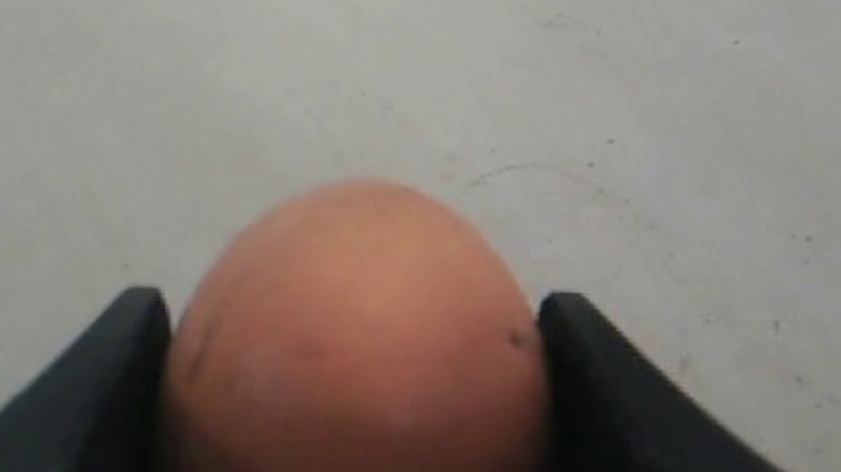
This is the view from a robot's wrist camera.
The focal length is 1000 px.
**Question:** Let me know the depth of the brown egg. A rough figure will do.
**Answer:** ~9 cm.

